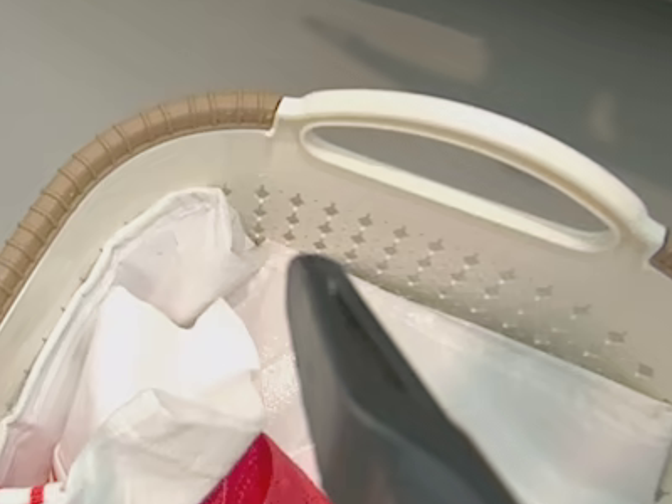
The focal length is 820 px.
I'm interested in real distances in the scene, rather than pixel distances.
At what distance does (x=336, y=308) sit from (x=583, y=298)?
211 millimetres

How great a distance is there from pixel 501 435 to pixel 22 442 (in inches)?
7.22

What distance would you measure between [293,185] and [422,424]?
0.739 ft

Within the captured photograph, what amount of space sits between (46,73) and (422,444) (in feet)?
1.427

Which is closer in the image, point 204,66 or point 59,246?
point 59,246

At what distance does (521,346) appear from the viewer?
0.336m

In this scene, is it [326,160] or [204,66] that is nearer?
[326,160]

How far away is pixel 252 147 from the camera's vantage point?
0.295 m

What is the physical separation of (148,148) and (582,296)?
0.154m

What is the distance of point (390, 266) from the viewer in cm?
33.6

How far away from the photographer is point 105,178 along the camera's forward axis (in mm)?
284

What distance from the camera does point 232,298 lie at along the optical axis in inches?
13.60

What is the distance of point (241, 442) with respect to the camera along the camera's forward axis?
245mm

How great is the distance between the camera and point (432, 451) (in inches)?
3.45

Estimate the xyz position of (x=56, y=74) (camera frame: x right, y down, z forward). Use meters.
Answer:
(-0.161, -0.107, 0.465)

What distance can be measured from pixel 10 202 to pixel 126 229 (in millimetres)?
162

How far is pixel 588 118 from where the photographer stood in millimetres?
494

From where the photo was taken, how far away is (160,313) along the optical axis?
1.057ft

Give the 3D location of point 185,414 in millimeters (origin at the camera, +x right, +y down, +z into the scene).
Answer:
(-44, 49, 243)

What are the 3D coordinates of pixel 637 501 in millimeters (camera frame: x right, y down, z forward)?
(101, 86, 312)
